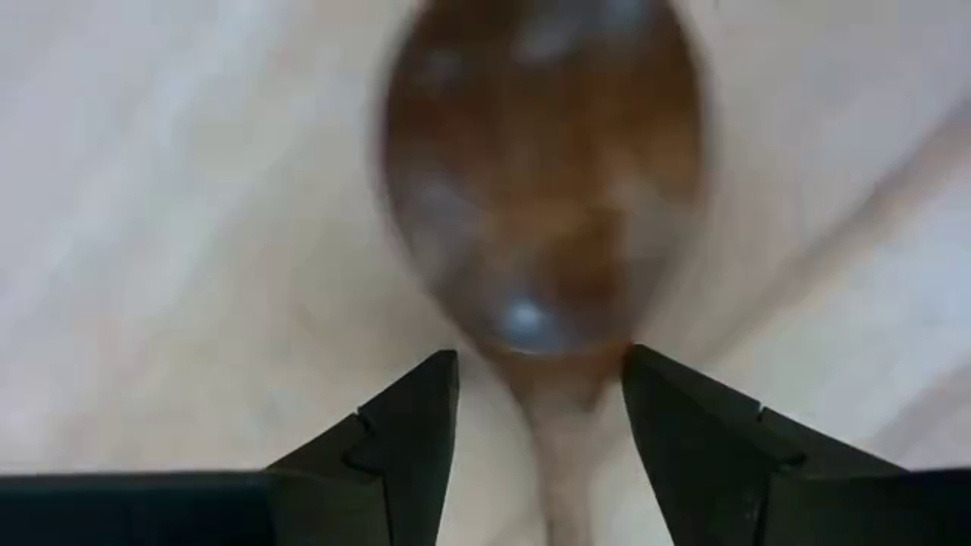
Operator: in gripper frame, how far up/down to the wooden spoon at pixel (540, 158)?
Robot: Up 4.4 centimetres
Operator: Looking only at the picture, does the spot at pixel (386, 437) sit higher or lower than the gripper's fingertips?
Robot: Lower
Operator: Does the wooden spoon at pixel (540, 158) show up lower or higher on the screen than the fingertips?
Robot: Higher
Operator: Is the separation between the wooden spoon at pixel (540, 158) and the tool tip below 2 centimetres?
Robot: No
